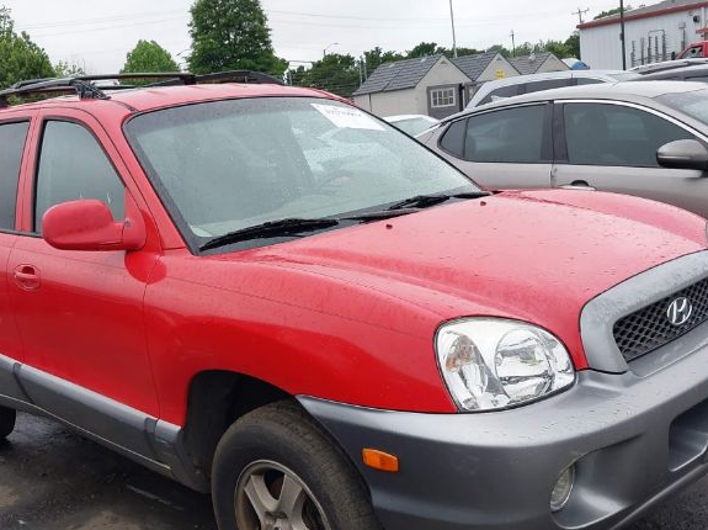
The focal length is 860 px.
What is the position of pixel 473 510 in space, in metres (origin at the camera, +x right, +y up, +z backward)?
(0.31, -0.63, -2.21)

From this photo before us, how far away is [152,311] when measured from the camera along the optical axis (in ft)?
9.67

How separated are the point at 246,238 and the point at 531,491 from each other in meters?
1.36

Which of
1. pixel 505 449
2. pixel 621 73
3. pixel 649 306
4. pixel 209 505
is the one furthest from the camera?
pixel 621 73

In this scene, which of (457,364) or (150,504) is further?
(150,504)

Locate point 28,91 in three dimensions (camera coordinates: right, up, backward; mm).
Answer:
(-1590, 846, -4186)

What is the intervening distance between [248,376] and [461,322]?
0.80m

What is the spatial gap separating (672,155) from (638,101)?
745 millimetres

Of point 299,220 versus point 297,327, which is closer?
point 297,327

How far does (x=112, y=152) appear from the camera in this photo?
10.8 feet

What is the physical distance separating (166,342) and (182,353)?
10 cm

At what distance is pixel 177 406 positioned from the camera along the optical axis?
9.64 feet

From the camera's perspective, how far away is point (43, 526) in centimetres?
374

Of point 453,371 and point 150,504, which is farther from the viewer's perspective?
point 150,504

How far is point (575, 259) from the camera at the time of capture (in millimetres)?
2676

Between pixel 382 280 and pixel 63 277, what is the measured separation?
1.53 meters

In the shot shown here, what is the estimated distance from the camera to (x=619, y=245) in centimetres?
283

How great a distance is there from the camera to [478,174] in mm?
6551

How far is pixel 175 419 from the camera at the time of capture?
2972 millimetres

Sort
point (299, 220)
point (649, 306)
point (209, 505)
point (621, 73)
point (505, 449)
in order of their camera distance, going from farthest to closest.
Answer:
1. point (621, 73)
2. point (209, 505)
3. point (299, 220)
4. point (649, 306)
5. point (505, 449)

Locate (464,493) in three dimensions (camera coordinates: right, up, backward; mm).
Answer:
(284, -585, -2194)

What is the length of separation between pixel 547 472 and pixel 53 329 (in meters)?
2.19

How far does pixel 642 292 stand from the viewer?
8.46ft
